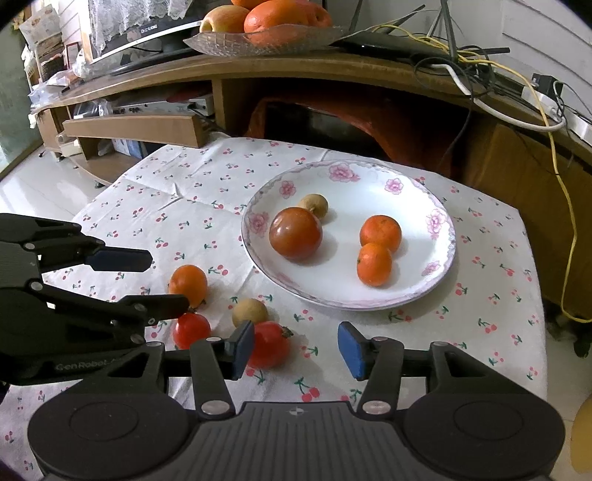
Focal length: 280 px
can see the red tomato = 1
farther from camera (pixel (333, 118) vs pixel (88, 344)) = pixel (333, 118)
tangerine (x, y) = (188, 282)
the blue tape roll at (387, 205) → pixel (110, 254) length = no blue tape roll in view
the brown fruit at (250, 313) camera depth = 18.3 centimetres
